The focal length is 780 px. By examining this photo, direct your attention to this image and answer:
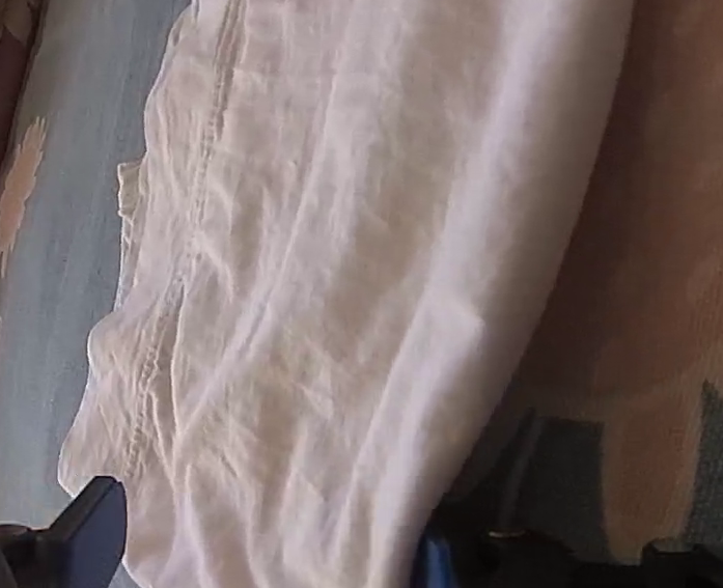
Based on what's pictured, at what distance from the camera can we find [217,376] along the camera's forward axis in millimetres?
236

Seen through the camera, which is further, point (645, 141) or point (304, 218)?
point (304, 218)

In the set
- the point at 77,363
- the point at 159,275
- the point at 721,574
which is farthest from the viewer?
the point at 77,363

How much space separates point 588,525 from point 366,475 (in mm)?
51

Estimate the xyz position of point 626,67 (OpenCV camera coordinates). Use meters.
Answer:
(0.052, -0.043, 0.140)

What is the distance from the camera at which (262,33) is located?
26.6 cm

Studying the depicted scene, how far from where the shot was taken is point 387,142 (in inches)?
7.42

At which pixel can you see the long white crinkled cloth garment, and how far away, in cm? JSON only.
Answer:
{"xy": [386, 111], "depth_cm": 19.1}

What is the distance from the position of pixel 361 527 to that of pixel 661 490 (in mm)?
67

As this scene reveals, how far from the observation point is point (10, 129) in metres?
0.755

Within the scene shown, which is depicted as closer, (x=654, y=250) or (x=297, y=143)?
(x=654, y=250)

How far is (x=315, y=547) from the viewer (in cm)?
17.7

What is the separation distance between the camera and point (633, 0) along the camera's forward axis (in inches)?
5.44

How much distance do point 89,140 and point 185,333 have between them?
0.823 ft

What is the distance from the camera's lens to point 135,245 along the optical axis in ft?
1.098

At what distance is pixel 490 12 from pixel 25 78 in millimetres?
709

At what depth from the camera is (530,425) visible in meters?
0.144

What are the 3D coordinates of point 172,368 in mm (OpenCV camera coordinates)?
(-66, 26, 265)
